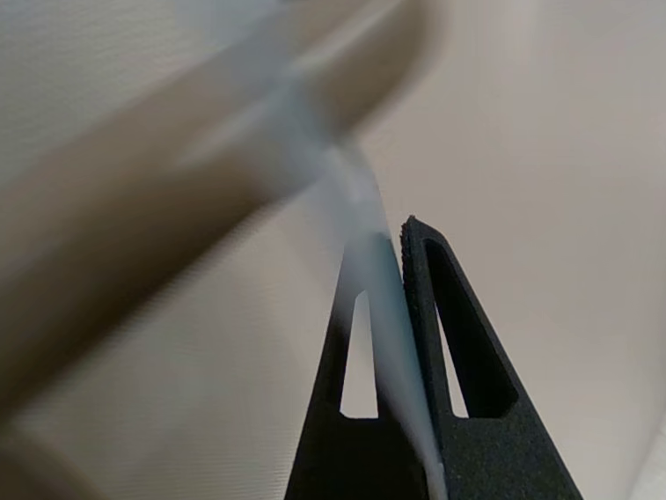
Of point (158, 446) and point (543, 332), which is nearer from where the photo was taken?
point (158, 446)

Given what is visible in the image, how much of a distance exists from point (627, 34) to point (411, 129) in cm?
28.0

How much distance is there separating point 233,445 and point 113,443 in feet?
0.214

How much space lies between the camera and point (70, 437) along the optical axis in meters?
0.191

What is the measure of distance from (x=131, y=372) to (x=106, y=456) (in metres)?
0.030

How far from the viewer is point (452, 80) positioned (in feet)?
1.012

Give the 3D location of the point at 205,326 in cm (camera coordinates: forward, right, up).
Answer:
(23.5, -5.2, -3.1)

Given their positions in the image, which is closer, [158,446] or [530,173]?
[158,446]

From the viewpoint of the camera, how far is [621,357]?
70.0 centimetres

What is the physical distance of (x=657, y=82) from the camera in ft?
1.753

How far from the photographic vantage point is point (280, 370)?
10.77 inches

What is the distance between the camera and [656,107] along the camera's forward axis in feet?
1.817

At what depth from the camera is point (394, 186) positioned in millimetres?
294

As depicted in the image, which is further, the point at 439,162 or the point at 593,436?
the point at 593,436

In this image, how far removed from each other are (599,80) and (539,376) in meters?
0.247

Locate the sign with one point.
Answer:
(388,313)

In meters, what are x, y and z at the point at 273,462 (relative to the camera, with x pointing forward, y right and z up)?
(0.282, -0.030, -0.105)

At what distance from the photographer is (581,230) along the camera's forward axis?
49.7 centimetres
